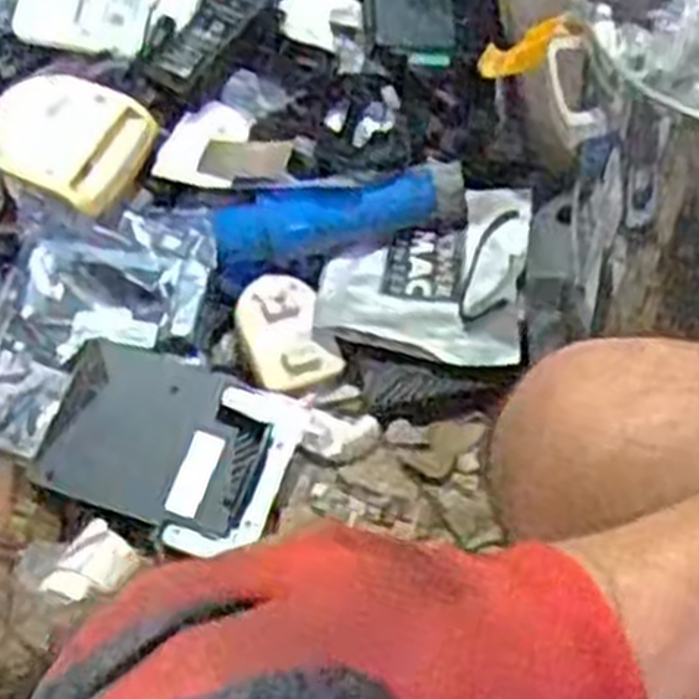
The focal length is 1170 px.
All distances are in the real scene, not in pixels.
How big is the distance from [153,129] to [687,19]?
52.2 centimetres

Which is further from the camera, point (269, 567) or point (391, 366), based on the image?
point (391, 366)

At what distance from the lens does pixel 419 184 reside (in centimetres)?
112.6

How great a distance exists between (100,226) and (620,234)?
0.496 metres

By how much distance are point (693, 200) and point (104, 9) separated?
613 millimetres

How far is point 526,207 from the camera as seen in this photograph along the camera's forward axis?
113.2 centimetres

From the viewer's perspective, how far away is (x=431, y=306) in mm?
1096

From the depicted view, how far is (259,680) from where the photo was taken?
267 millimetres

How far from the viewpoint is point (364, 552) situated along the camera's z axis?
29.6 centimetres

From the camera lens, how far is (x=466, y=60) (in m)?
1.153

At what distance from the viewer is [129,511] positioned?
100.5 centimetres

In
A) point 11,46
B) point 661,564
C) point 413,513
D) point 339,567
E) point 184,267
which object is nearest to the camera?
point 339,567

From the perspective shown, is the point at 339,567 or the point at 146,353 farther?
the point at 146,353

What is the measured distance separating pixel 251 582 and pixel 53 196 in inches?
34.93

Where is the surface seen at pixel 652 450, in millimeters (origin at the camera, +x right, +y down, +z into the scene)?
(112, 37, 424)

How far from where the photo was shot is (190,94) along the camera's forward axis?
1190mm

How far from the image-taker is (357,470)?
1.050 metres

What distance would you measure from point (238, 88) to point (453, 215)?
25.3cm

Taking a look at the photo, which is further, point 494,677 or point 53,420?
point 53,420

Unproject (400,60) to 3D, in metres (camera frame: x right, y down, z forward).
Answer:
(0.051, -0.280, 1.166)

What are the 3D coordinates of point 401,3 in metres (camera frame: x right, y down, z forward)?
(0.053, -0.337, 1.175)

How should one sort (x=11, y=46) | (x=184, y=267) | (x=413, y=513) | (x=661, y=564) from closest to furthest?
1. (x=661, y=564)
2. (x=413, y=513)
3. (x=184, y=267)
4. (x=11, y=46)

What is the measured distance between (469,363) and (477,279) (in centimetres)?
8.9
